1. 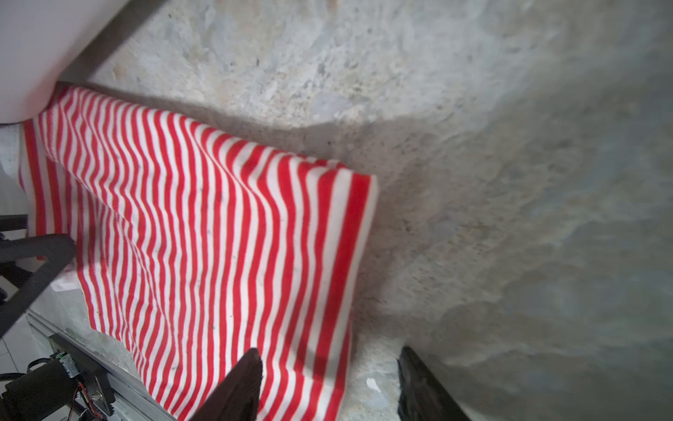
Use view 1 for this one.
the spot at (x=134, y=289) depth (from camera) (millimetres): 191
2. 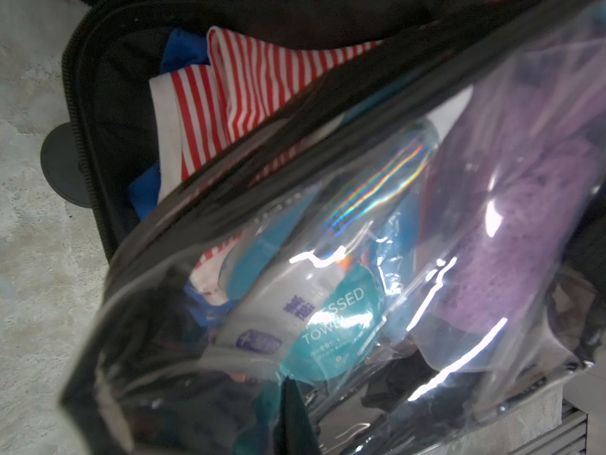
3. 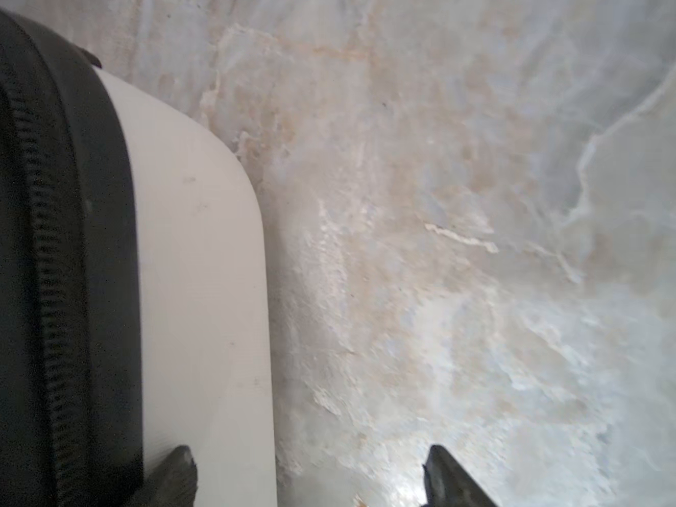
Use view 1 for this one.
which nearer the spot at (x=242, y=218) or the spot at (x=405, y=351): spot at (x=405, y=351)
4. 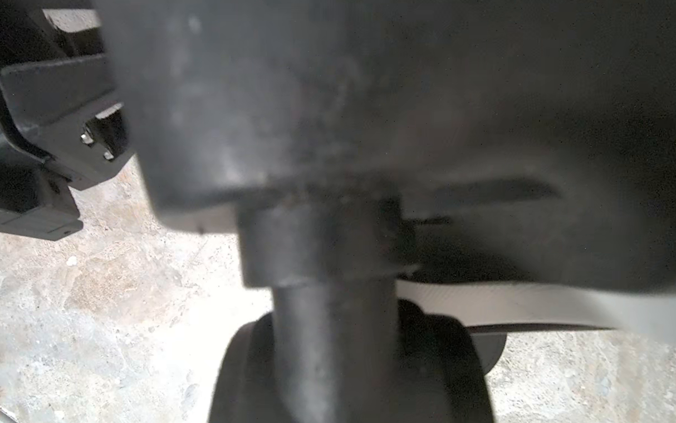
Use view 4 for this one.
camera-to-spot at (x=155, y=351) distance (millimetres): 274
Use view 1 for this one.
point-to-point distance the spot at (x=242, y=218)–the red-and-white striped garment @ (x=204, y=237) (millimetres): 32
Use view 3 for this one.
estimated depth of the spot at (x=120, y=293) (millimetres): 76
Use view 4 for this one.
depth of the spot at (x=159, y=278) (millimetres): 277
